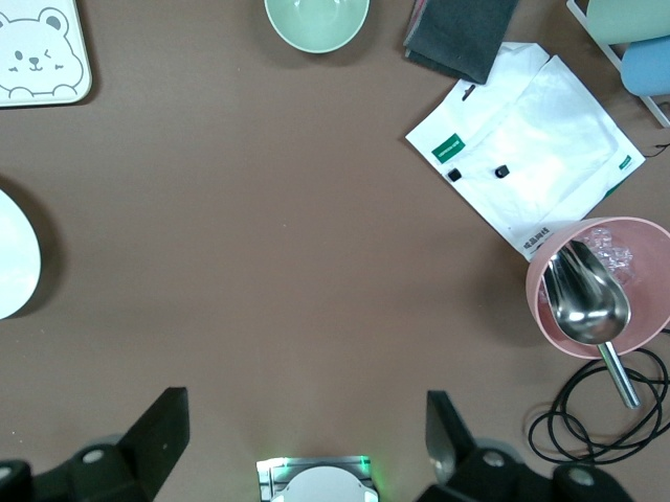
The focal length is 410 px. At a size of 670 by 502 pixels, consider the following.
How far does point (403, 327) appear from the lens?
2.072 feet

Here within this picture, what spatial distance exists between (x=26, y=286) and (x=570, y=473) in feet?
2.279

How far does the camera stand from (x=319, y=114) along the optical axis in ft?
1.777

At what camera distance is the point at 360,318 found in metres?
0.625

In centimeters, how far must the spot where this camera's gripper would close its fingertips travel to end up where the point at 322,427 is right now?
56.6

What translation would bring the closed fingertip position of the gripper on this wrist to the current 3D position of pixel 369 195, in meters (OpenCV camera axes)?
(0.055, -0.141, 0.410)

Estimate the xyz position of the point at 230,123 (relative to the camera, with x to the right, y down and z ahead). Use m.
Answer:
(-0.143, -0.173, 0.543)

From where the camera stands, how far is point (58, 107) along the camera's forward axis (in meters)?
0.531

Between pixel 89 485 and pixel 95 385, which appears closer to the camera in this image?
pixel 89 485

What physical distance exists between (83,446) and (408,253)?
2.071ft

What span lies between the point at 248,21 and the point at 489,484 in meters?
0.561

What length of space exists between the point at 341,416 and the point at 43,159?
0.587 m

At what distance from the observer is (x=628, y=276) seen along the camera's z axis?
1.891 ft

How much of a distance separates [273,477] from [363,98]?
64.0 centimetres

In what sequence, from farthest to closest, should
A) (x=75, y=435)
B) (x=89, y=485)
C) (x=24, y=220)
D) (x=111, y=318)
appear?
(x=75, y=435) → (x=111, y=318) → (x=24, y=220) → (x=89, y=485)

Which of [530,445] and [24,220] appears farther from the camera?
[530,445]

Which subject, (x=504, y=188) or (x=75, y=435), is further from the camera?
(x=75, y=435)

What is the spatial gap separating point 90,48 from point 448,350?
659mm

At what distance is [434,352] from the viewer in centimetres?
64.5

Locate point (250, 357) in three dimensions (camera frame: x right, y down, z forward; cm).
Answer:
(-13.7, 16.5, 63.9)

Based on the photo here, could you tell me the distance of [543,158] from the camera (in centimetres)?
56.1

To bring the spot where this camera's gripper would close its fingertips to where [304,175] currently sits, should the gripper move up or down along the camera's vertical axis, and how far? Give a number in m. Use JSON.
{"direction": "up", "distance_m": 0.168}

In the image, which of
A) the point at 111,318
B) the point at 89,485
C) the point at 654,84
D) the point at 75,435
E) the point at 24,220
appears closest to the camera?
the point at 89,485

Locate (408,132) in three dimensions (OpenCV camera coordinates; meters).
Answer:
(0.097, -0.164, 0.551)

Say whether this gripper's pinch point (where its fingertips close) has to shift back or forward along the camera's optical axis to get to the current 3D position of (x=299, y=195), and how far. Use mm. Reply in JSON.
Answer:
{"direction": "forward", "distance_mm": 407}

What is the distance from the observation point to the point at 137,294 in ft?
1.989

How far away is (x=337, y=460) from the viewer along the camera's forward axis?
69.9cm
